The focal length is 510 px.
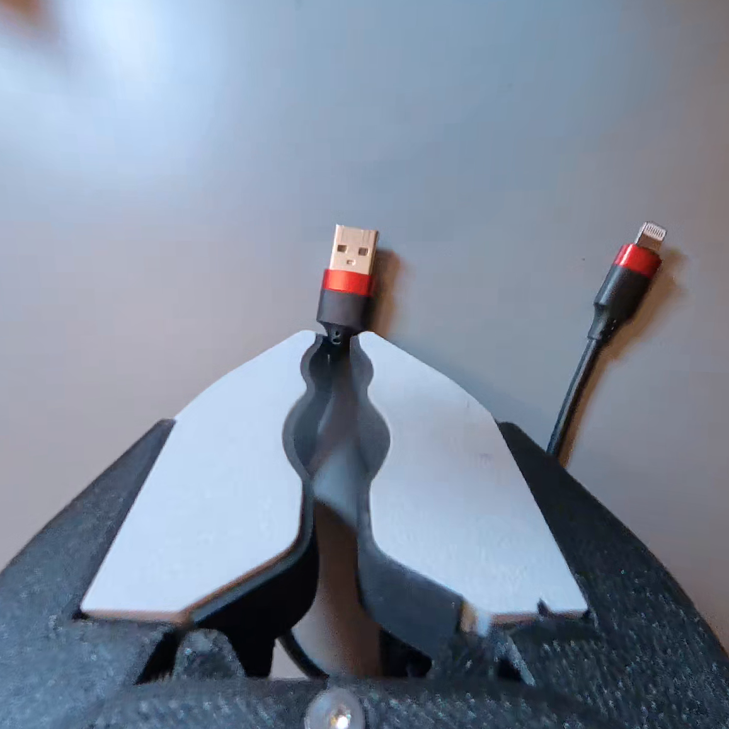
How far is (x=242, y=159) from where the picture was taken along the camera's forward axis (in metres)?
0.152

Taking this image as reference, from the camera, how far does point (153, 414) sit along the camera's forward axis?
0.497 feet

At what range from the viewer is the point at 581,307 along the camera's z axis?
144 mm

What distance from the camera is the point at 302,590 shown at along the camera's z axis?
7.3cm

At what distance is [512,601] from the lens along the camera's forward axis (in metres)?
0.066

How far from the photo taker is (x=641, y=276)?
0.449ft

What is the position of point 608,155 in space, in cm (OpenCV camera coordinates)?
(6.7, -5.8, 14.5)

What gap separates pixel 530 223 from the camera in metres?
0.146

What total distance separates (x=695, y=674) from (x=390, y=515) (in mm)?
40

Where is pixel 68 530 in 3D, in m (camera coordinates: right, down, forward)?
(-0.043, 0.024, 0.071)

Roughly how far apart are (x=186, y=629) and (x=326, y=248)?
4.40 inches

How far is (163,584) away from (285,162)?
4.88 inches

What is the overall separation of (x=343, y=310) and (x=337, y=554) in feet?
0.231

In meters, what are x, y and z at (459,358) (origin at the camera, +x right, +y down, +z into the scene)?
(0.027, -0.002, 0.146)

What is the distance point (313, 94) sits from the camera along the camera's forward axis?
0.151 metres

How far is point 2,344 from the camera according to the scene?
6.11 inches
